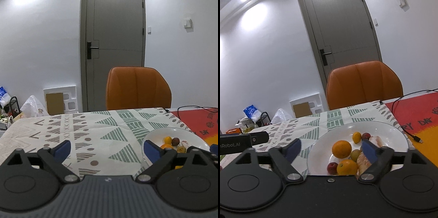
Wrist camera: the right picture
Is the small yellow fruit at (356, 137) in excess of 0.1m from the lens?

yes

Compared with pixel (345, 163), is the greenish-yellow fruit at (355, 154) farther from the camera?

yes

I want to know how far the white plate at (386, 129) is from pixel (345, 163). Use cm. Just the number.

13.3

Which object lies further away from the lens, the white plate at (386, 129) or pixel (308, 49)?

pixel (308, 49)

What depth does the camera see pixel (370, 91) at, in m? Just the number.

0.761

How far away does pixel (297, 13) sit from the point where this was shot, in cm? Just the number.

134.2

